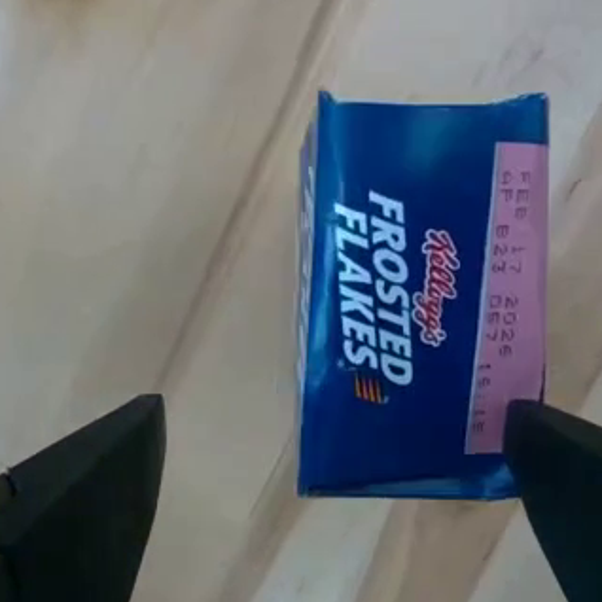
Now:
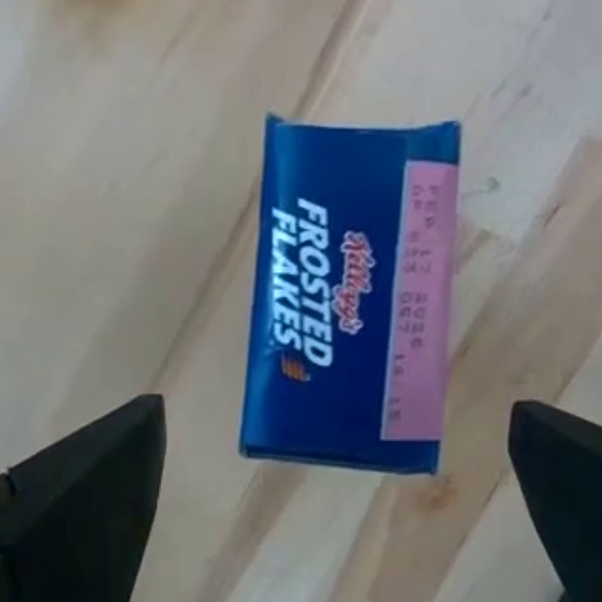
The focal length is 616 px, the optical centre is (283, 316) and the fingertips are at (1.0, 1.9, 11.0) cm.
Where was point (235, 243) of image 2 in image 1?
[230, 240]
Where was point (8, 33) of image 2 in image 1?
out of view
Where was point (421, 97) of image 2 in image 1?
[422, 70]
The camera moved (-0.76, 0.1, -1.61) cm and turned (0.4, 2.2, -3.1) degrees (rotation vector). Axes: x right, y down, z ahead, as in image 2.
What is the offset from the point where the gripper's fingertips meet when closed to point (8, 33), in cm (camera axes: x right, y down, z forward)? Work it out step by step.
Match in image 1: out of view, so can't triangulate
Depth by eye ~ 25.0 cm
Right of the camera ~ -11.3 cm
Down from the camera ~ -11.7 cm
Offset = (right, down, depth) - fingertips = (-11.3, -11.7, 25.0) - (1.0, 1.9, 11.0) = (-12.3, -13.6, 14.0) cm
If I closed now, would that point be between the fingertips? no
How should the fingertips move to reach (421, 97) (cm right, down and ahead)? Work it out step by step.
Match in image 1: (422, 70)
Lens distortion: small
With the camera's turn undone = (422, 70) rotated by (-0.4, -2.2, 3.1) degrees = (410, 84)
Shift in y = 84 - 97 = -13 px
Pixels from centre = 84 - 316 = -232 px
Depth = (focal length * move down - pixels from centre * move ahead) / shift = (616 * 0.1 - (-232) * (-1.61)) / (-13) = (61.6 - 373.52) / (-13) = -311.92 / (-13) = 24.0 cm
Right of the camera = (x - centre x) * depth / focal length = (421 - 283) * 24.0 / 616 = 5.4 cm
Down from the camera = (y - centre y) * depth / focal length = (97 - 316) * 24.0 / 616 = -8.5 cm
Offset = (right, down, depth) - fingertips = (5.4, -8.5, 24.0) - (1.0, 1.9, 11.0) = (4.4, -10.4, 13.0) cm
If I closed now, would that point be between the fingertips? no
